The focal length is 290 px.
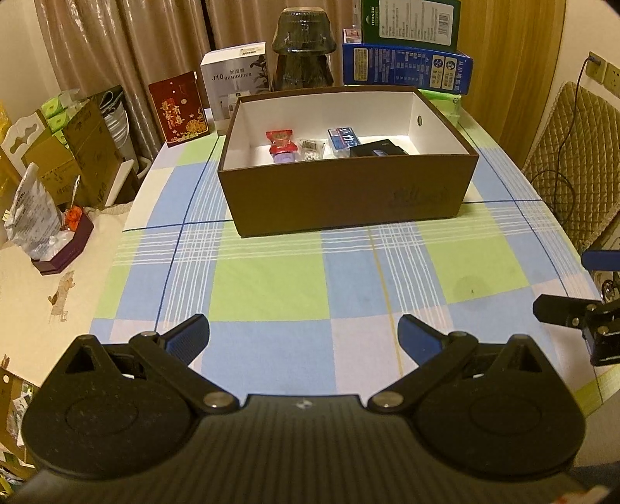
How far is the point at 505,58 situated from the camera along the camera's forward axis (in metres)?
0.584

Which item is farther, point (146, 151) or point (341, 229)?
point (146, 151)

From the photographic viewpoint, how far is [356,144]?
1.611 feet

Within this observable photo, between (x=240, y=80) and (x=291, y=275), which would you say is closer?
(x=291, y=275)

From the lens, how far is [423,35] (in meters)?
0.420

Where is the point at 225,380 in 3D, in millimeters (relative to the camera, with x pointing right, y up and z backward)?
(-84, -144, -280)

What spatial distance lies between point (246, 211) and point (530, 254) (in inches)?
17.11

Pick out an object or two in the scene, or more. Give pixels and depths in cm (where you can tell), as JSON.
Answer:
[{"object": "quilted chair", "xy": [570, 155]}, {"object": "checked tablecloth", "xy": [271, 279], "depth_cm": 36.4}]

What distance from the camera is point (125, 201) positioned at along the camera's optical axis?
119.0 cm

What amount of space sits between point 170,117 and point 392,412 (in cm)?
65.6

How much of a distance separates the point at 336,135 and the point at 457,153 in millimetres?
227

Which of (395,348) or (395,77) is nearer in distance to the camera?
(395,348)

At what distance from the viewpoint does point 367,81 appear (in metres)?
0.520

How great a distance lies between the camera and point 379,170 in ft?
1.086

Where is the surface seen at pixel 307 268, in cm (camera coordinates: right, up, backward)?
(0.4, -2.8, -37.1)

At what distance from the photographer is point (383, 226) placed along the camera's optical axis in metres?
0.410

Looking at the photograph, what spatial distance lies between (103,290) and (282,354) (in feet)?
0.975

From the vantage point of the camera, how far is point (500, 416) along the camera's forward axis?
4.5 centimetres
